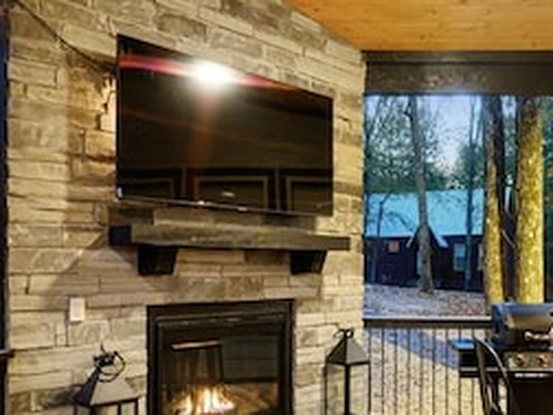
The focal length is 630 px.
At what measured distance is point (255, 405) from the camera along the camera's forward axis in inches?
141

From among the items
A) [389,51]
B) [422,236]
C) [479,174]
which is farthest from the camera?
[479,174]

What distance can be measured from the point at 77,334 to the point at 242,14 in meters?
1.97

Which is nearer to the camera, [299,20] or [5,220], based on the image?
[5,220]

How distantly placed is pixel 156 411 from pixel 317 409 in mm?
1149

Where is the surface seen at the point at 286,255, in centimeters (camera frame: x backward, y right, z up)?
(-380, 8, -30)

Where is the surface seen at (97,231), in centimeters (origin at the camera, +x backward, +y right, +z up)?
(-303, -80, -12)

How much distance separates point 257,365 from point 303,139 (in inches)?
54.2

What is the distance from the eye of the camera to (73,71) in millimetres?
3031

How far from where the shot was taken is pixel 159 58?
3.24 meters

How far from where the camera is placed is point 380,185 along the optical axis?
1961cm

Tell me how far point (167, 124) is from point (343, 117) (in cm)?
145

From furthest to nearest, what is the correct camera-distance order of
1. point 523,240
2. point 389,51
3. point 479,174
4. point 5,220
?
point 479,174 → point 523,240 → point 389,51 → point 5,220

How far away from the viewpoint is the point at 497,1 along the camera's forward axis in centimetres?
387

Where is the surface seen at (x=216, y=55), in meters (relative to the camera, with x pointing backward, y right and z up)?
(-3.58, -0.30, 0.80)

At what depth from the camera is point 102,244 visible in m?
3.04

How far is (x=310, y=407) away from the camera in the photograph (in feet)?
12.6

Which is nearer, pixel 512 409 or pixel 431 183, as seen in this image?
pixel 512 409

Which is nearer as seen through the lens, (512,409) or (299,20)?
(512,409)

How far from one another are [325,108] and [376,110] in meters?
14.1

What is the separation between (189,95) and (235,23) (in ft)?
2.00

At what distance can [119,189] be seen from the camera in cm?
304

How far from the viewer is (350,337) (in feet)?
12.8
